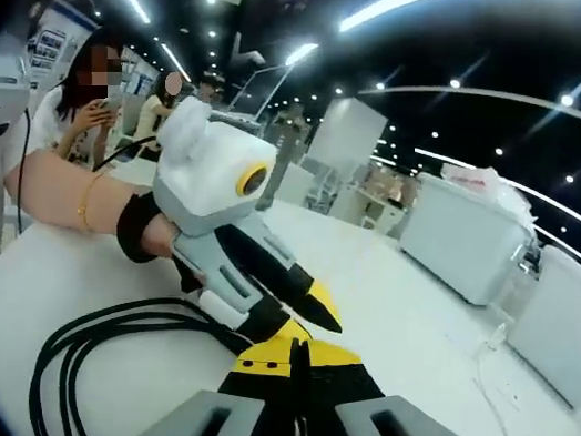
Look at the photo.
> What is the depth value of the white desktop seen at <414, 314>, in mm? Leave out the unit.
322
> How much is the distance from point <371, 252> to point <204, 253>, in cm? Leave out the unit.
51.0
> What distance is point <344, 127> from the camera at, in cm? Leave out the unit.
475.1
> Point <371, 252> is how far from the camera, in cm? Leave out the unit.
57.6
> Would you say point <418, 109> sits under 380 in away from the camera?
yes
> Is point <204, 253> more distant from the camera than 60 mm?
yes
